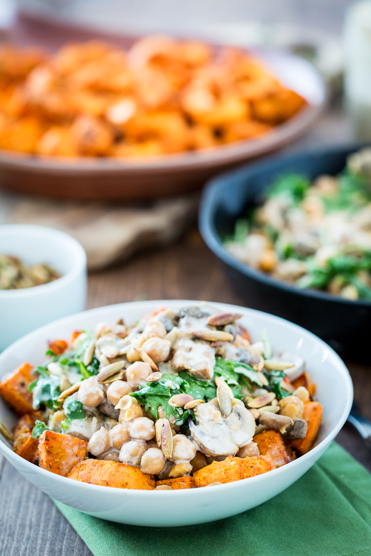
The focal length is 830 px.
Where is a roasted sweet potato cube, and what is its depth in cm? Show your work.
Pixel: (111, 475)
Edges: (73, 469), (154, 481)
Size in pixels = sqrt((154 - 73)**2 + (481 - 469)**2) = 82 px
Actual size ~ 3.3 cm
Depth = focal length * actual size / size in pixels = 830 * 3.3 / 82 = 33.4 cm
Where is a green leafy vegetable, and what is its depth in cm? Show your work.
Pixel: (162, 395)
Edges: (136, 399), (186, 391)
Size in pixels = sqrt((186 - 136)**2 + (399 - 391)**2) = 51 px
Actual size ~ 2.2 cm
Depth = focal length * actual size / size in pixels = 830 * 2.2 / 51 = 35.8 cm
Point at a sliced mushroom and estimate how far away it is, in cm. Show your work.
Pixel: (275, 421)
Edges: (260, 417), (291, 425)
Size in pixels = sqrt((291 - 260)**2 + (425 - 417)**2) = 32 px
Actual size ~ 1.4 cm
Depth = focal length * actual size / size in pixels = 830 * 1.4 / 32 = 36.3 cm
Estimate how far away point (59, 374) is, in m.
0.391
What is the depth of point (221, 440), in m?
0.348
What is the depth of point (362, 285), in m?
0.490
